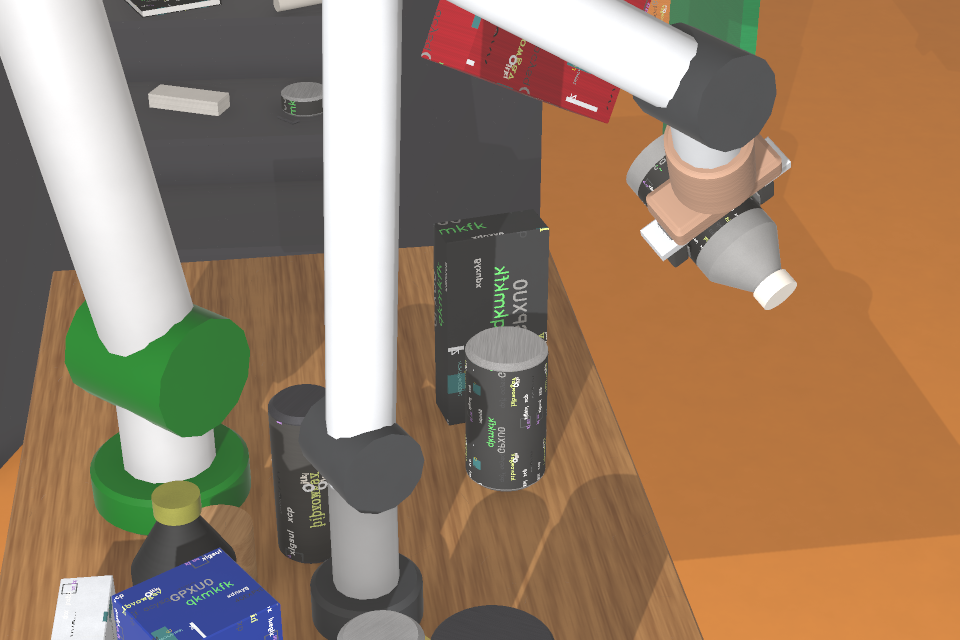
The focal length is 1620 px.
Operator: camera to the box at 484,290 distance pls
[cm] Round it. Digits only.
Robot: 135
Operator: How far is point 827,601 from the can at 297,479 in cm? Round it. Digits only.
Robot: 137
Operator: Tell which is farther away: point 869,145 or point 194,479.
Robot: point 869,145
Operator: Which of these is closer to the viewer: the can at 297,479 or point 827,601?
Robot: can at 297,479
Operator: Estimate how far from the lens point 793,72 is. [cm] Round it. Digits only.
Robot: 420
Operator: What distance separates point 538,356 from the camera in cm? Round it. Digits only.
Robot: 127
